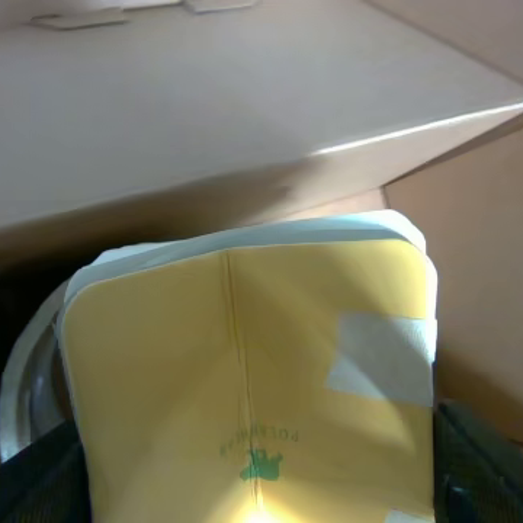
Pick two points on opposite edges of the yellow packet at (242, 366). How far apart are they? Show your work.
True size ≈ 5.9 cm
Endpoints: (64, 366), (432, 366)
Size in the image = 432 − 64 = 368 px
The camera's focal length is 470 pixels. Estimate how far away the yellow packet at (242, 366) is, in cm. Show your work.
Distance = focal length × true size ÷ size in the image = 470 × 5.9 ÷ 368 = 7.5 cm
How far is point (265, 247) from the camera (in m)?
0.08
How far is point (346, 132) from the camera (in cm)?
13.8
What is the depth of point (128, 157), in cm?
12.9
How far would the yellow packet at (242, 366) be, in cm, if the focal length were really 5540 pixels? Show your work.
Distance = focal length × true size ÷ size in the image = 5540 × 5.9 ÷ 368 = 88.8 cm
